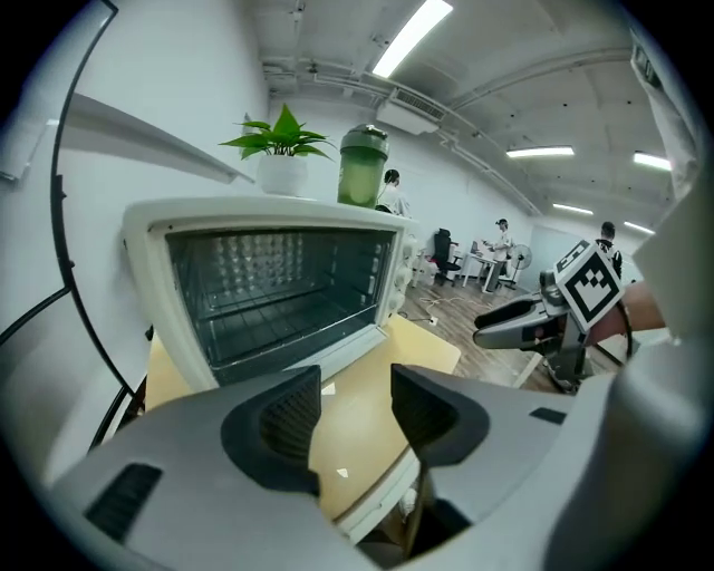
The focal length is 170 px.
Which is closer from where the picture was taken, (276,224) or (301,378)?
(301,378)

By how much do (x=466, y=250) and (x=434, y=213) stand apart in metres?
1.472

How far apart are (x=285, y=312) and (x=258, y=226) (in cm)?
28.7

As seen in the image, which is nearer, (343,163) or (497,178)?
(343,163)

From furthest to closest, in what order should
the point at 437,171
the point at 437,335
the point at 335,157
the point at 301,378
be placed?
1. the point at 437,171
2. the point at 335,157
3. the point at 437,335
4. the point at 301,378

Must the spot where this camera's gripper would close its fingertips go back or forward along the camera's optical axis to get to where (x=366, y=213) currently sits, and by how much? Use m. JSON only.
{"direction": "forward", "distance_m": 0.104}

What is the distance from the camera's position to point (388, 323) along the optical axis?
0.448 metres

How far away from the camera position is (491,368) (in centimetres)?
119.1

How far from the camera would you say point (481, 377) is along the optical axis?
43.36 inches

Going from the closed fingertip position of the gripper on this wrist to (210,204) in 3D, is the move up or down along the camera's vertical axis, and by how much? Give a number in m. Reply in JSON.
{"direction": "up", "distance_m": 0.110}

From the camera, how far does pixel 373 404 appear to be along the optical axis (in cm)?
23.4

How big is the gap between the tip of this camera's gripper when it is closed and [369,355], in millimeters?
246

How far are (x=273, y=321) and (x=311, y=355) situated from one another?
13.6cm

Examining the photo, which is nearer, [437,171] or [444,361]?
[444,361]

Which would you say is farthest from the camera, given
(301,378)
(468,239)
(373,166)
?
(468,239)

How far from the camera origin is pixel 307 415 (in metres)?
0.076

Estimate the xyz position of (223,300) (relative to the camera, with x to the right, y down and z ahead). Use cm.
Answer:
(-30.9, 4.4, 34.0)

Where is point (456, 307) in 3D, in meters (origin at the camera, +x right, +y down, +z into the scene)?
(1.601, 0.393, 2.382)

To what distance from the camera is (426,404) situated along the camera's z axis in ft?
0.198

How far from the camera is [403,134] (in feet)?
8.366

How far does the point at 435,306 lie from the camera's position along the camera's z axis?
2.326 meters

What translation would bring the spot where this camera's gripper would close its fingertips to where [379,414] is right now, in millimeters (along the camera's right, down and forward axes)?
(31, 150, 108)

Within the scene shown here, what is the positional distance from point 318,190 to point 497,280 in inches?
163.93

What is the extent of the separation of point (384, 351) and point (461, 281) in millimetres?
4322

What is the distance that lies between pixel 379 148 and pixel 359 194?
0.284 ft

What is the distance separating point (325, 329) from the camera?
0.269 meters

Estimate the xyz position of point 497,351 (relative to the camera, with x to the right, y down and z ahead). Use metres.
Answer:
(1.531, 0.751, 1.412)
